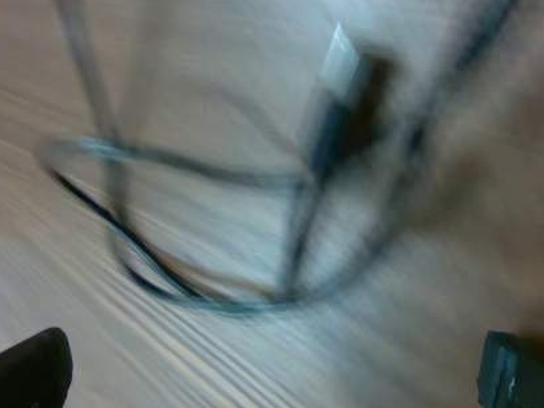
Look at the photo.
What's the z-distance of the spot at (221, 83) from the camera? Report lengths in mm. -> About 145 millimeters.
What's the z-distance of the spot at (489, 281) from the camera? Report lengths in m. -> About 0.104 meters.
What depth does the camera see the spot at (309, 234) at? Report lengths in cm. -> About 13.4 centimeters.
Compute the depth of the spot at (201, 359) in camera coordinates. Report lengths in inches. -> About 7.1 inches.
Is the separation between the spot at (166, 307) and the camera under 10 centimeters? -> No.
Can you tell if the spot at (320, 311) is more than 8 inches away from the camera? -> No.
